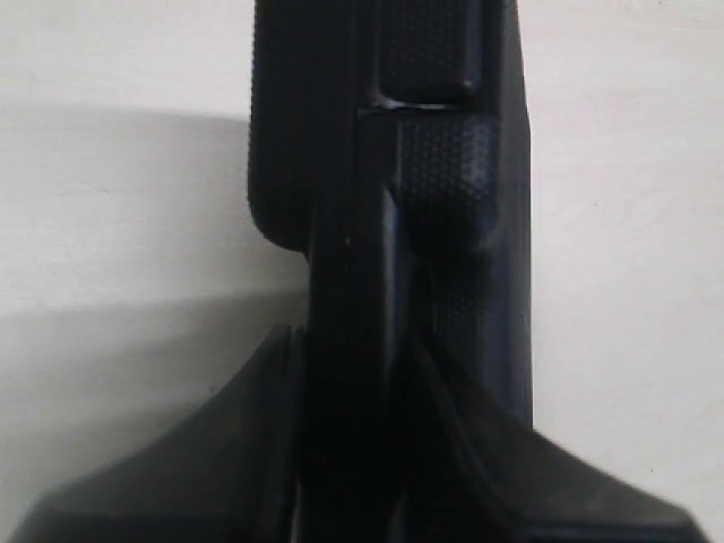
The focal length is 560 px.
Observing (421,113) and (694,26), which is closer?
(421,113)

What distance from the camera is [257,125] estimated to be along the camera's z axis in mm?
113

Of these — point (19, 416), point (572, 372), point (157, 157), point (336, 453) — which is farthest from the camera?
point (572, 372)

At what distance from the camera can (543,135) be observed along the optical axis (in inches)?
14.22

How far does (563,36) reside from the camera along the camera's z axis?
0.379m

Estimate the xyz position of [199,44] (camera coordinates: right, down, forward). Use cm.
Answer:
(-8.0, -10.1, 28.1)

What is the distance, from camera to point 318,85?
109 mm

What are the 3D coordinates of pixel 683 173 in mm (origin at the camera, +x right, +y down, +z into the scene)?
(235, -53, 409)

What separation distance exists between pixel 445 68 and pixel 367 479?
7.7 centimetres

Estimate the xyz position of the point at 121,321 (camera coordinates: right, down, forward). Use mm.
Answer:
(-106, 34, 250)

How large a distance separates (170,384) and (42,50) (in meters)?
0.161

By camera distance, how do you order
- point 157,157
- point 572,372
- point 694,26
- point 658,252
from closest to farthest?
point 157,157 → point 572,372 → point 658,252 → point 694,26

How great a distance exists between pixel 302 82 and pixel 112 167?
7.07 inches

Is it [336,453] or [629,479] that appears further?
[629,479]

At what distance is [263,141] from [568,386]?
0.974 feet

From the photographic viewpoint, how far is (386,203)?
10.4 cm

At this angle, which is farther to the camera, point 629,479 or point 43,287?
point 629,479

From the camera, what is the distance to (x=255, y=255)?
278 millimetres

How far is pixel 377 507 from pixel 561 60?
35.0cm

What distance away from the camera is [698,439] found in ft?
1.260

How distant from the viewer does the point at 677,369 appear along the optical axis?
15.08 inches

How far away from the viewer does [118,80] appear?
26.4 cm

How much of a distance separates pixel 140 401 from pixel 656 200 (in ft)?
1.158
